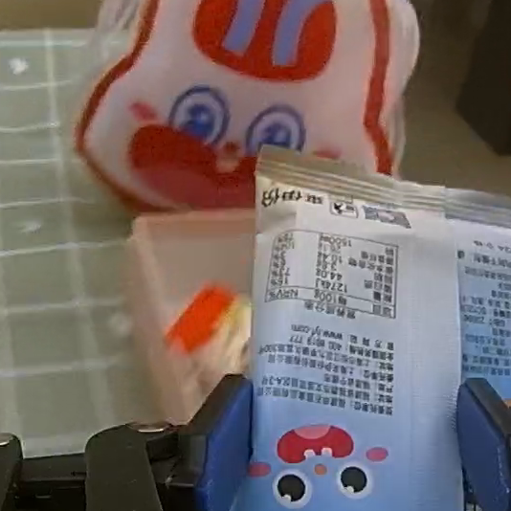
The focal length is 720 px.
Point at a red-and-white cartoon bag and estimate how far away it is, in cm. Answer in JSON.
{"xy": [249, 29], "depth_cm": 39.9}
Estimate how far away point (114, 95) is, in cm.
41.4
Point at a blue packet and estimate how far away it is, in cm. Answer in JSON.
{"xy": [349, 495], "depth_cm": 14.0}
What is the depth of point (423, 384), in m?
0.16
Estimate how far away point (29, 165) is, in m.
0.48
